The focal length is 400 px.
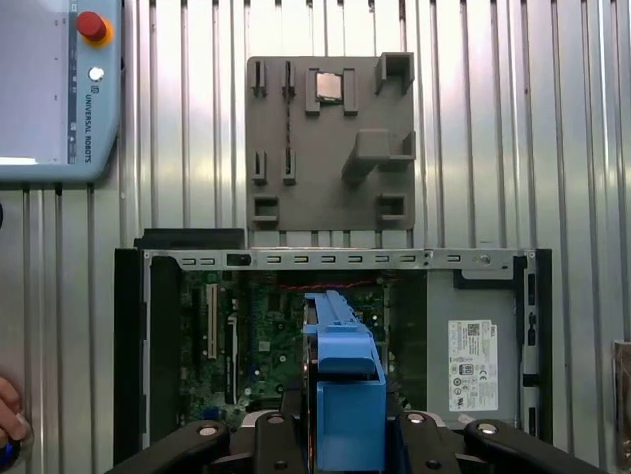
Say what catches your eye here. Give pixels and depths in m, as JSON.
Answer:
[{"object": "disk", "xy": [345, 396], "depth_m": 0.121}]

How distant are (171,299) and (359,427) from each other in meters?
0.34

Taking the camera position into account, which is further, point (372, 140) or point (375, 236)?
point (375, 236)

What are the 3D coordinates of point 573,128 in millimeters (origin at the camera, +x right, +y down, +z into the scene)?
(335, -141, 514)

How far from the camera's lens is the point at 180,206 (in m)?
0.49

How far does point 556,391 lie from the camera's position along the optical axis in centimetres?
50.2

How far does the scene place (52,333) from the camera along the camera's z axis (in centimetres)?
48.3

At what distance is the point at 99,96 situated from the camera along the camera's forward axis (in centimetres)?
46.0

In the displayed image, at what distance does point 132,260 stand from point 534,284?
0.33m

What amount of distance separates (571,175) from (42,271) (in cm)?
68.3

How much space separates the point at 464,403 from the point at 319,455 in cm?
26.5

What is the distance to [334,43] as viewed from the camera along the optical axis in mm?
508

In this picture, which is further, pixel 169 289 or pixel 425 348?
pixel 169 289

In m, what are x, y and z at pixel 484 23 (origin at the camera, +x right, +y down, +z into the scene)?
(0.220, -0.278, 0.516)

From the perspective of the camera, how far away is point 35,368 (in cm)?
48.1

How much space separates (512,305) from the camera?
1.117 feet

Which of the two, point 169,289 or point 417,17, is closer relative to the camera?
point 169,289

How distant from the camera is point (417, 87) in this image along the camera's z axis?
0.51 metres
